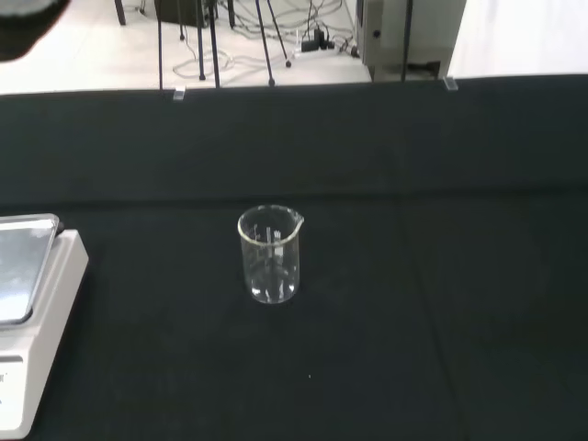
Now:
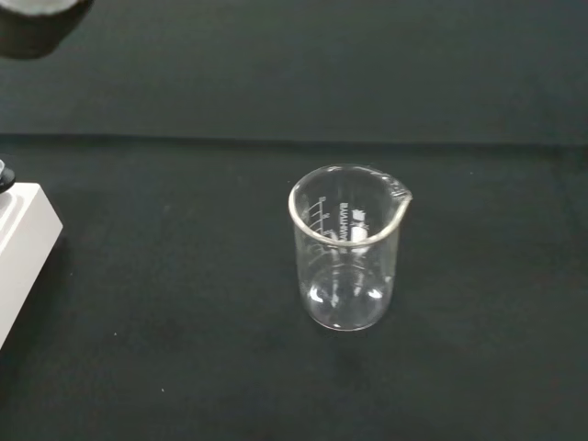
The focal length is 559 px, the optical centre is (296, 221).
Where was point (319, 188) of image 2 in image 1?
[254, 219]
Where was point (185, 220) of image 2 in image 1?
[168, 249]
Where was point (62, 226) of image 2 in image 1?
[88, 258]
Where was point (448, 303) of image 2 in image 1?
[333, 283]
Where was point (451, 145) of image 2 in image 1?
[334, 194]
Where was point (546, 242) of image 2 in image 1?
[389, 246]
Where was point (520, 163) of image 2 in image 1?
[376, 202]
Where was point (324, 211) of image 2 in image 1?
[257, 233]
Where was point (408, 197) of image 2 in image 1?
[302, 219]
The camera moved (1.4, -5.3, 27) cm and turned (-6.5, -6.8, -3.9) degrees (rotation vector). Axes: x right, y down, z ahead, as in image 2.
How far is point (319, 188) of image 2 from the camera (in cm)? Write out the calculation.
In image 1: (254, 219)
Lens distortion: small
With the camera's turn undone = (254, 219) rotated by (6.5, 6.8, 3.9) degrees = (323, 155)
Shift in y = 155 - 188 = -33 px
Pixels from centre = 155 - 221 = -66 px
Depth = (focal length * move down - pixels from centre * move ahead) / shift = (559 * (-5.3) - (-66) * 27) / (-33) = (-2962.7 - (-1782)) / (-33) = -1180.7 / (-33) = 35.8 cm
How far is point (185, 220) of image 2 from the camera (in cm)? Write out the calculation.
In image 1: (168, 249)
Lens distortion: small
With the camera's turn undone = (168, 249) rotated by (6.5, 6.8, 3.9) degrees = (237, 179)
Shift in x = 237 - 185 = 52 px
Pixels from centre = 237 - 296 = -59 px
Depth = (focal length * move right - pixels from centre * move ahead) / shift = (559 * 1.4 - (-59) * 27) / 52 = (782.6 - (-1593)) / 52 = 2375.6 / 52 = 45.7 cm
